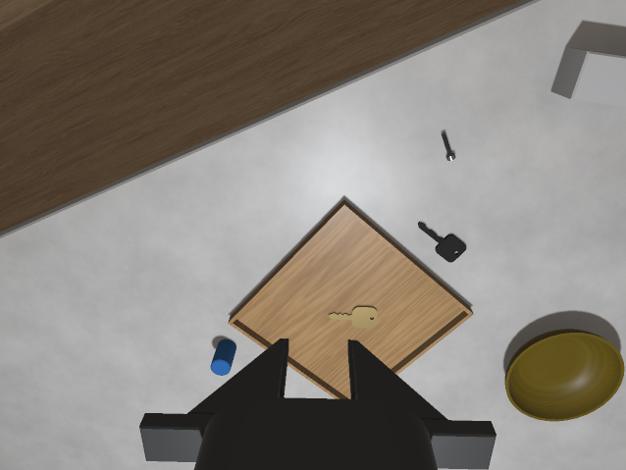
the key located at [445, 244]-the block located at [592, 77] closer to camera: block
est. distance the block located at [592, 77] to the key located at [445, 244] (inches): 7.0
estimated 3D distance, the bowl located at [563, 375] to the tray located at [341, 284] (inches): 10.2
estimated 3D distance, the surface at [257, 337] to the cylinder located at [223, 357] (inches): 1.6
